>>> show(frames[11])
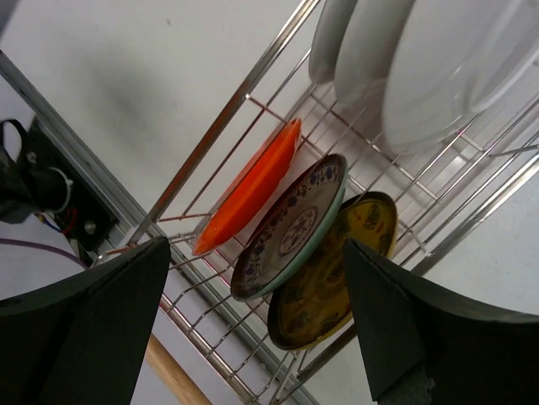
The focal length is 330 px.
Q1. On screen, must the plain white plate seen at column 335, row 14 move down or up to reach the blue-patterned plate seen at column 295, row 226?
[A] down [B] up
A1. [A] down

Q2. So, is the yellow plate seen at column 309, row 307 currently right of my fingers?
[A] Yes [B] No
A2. [A] Yes

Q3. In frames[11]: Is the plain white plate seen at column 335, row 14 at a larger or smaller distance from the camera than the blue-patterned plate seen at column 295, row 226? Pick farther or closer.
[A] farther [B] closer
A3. [B] closer

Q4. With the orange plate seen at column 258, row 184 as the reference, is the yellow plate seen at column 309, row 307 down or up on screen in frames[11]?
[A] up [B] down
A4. [B] down

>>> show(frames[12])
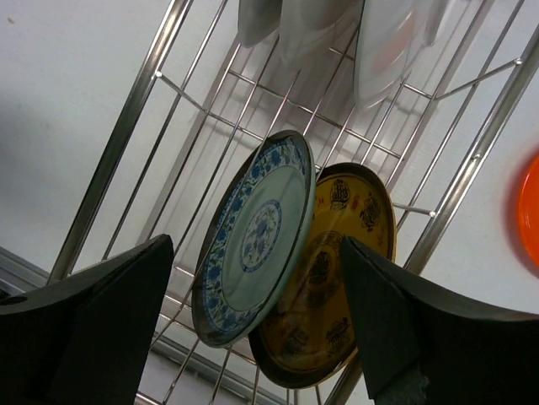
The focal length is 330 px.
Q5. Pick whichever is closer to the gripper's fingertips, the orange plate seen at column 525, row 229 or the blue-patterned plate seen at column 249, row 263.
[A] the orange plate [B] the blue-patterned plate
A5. [B] the blue-patterned plate

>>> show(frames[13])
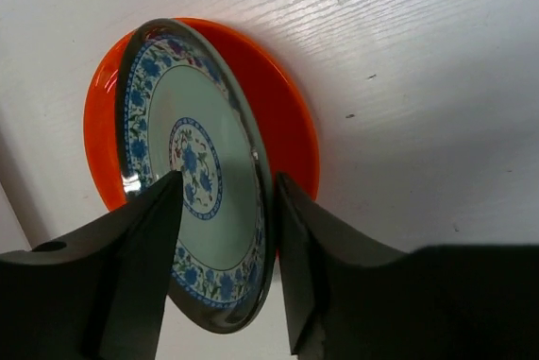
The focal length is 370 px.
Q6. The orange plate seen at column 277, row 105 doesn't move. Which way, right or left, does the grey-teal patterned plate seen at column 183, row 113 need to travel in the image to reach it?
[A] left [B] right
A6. [B] right

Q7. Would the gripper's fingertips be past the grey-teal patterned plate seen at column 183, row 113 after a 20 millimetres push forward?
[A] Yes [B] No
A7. [B] No

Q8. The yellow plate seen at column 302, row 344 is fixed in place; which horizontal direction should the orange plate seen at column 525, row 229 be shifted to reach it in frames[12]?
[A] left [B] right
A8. [A] left

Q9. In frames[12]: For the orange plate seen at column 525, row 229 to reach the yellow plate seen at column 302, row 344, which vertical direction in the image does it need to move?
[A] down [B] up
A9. [A] down

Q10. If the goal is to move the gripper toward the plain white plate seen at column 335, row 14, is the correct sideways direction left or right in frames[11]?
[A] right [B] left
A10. [A] right

